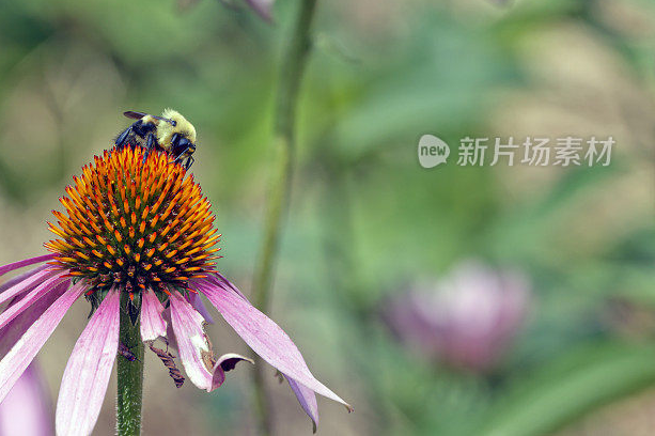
How wide should I open the fingers to get around the green flower stem at (129,378)?
Probably around 0.005 m.
the bumblebee, width
Just about 0.009 m.
